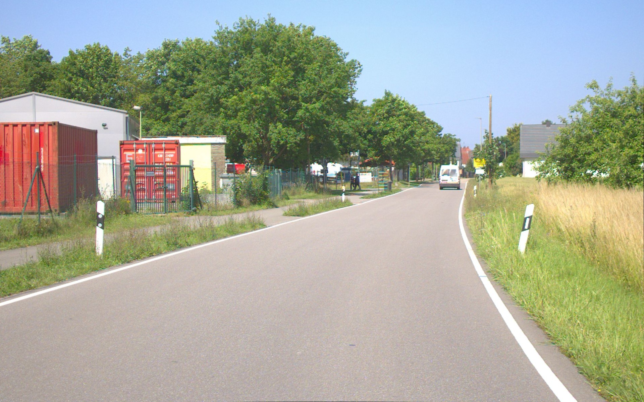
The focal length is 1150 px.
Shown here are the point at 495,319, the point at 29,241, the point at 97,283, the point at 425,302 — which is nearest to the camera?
the point at 495,319

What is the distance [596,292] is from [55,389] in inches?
303

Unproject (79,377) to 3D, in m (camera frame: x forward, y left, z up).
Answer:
(8.44, 1.77, -1.32)

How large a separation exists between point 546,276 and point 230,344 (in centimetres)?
658

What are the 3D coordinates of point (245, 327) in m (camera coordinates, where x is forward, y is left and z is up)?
(11.40, 0.74, -1.29)

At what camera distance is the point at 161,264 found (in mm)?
19622

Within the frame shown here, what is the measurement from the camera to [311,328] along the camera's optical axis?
11.3m

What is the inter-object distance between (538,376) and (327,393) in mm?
1729

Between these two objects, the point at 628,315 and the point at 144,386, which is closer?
the point at 144,386

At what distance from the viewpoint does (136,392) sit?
801cm

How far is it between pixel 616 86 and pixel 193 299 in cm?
3233

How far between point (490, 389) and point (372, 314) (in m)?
4.40

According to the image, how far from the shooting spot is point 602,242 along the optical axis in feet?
68.8

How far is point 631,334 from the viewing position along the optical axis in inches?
392

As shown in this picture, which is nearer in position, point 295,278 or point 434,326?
point 434,326

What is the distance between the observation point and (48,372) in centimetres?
887

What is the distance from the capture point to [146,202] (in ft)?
134

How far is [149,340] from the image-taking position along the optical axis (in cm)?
1045

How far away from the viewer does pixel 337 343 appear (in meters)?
10.3

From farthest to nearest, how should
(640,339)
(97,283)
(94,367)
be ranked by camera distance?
1. (97,283)
2. (640,339)
3. (94,367)

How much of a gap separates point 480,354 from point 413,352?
564 millimetres

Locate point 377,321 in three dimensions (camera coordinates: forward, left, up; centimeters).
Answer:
(1193, -60, -128)
